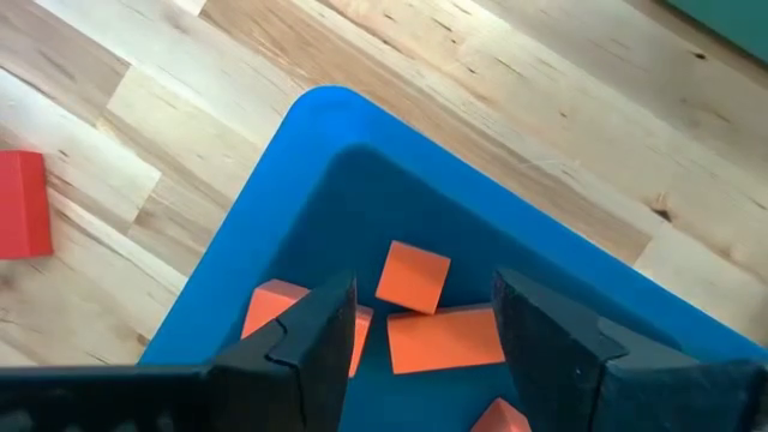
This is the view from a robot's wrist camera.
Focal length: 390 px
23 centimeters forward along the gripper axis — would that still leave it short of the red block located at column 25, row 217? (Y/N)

N

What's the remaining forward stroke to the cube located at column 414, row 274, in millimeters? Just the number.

75

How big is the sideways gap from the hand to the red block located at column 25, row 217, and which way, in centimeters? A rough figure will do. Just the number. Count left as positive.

22

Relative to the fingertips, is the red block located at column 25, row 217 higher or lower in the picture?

higher

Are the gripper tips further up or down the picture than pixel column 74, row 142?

down

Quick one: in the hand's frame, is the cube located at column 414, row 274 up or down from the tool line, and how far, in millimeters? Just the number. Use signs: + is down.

38

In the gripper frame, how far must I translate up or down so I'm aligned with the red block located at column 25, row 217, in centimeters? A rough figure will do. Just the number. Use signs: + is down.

2

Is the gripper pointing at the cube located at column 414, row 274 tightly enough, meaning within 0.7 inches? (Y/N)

N

